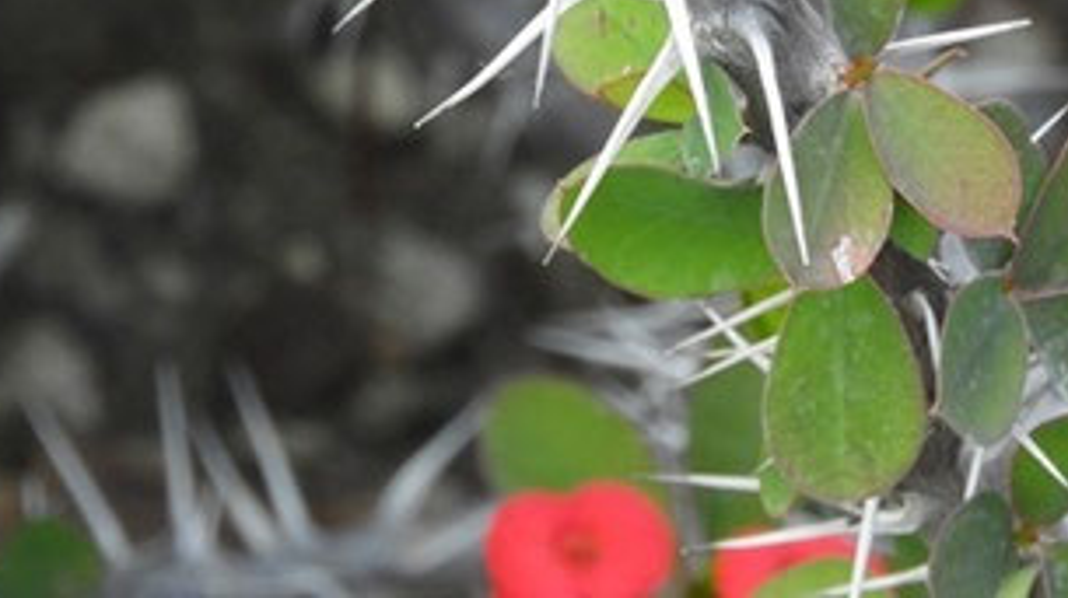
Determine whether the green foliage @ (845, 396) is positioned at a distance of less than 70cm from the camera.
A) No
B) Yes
B)

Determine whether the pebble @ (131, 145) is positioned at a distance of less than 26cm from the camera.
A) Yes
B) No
B)

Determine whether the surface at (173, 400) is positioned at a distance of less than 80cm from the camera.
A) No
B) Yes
B)

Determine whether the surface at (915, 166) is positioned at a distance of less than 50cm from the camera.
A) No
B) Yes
B)

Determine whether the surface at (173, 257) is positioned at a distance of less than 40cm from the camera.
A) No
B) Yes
A)

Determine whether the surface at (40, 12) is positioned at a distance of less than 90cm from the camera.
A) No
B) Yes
B)

